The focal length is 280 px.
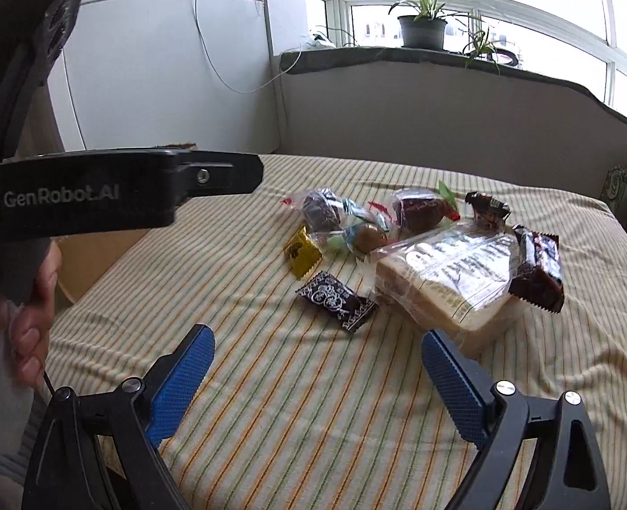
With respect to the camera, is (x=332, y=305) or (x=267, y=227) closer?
(x=332, y=305)

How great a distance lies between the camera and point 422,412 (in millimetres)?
120

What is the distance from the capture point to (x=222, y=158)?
10.2cm

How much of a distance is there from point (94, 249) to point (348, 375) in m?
0.262

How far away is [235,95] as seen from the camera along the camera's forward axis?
24.30 inches

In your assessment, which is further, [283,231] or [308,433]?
[283,231]

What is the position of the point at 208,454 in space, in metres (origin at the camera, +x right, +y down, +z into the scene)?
(-0.055, 0.105, 0.109)

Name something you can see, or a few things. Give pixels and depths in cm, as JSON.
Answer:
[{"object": "dark chocolate bar", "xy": [538, 268], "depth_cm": 11.4}, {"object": "black patterned packet", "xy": [336, 300], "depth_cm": 17.7}, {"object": "yellow candy packet", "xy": [301, 250], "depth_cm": 21.4}]

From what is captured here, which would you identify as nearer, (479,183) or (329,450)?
(329,450)

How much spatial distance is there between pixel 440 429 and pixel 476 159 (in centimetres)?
74.5

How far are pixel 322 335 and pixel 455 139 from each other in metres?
0.704

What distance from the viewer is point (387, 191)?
305 mm

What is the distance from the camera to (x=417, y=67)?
55.7 centimetres

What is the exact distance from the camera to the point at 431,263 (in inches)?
6.08

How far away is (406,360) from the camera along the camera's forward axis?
14.6 centimetres

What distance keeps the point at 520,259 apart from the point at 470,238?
43 millimetres

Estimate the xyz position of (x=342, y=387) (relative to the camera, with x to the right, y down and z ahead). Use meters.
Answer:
(0.016, 0.073, 0.138)

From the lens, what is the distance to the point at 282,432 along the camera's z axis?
0.393ft
